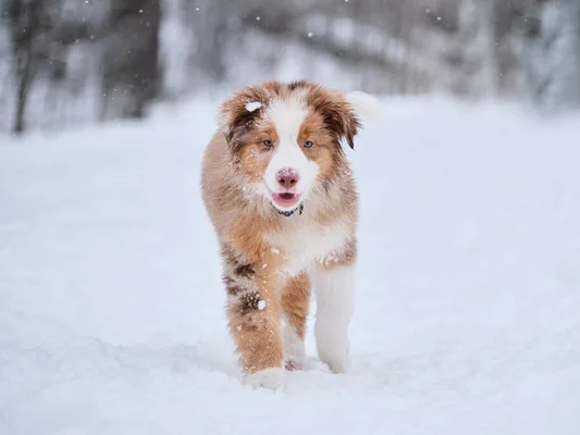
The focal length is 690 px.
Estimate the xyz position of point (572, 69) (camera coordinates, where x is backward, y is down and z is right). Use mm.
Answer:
(-14048, -3053, 5817)

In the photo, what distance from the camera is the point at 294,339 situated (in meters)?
4.93

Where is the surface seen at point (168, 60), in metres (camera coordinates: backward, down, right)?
(-22.23, -5.07, -3.93)

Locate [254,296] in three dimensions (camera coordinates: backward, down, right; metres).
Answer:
(-4.12, 0.47, -0.22)

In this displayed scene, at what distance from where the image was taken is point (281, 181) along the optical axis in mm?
3794

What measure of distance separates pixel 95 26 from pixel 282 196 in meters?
17.7

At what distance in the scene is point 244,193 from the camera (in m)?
4.27

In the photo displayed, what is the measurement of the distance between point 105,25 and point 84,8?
73cm

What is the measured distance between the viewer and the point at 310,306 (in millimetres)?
5116

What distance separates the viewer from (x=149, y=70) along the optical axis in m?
20.9

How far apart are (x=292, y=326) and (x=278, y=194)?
4.72 ft

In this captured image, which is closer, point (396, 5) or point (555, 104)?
point (555, 104)

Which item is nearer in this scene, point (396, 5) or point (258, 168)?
point (258, 168)

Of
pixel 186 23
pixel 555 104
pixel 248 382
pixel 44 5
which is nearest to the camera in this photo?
pixel 248 382

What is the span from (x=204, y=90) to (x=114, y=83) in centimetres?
323

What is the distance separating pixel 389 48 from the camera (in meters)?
24.6

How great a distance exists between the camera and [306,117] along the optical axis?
4073mm

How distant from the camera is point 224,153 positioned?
476 cm

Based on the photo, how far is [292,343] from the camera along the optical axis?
4.92 metres

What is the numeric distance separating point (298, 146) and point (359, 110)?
2.04ft

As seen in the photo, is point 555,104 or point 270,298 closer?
point 270,298

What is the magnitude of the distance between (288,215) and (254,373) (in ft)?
3.18

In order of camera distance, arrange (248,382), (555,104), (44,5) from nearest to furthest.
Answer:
1. (248,382)
2. (555,104)
3. (44,5)
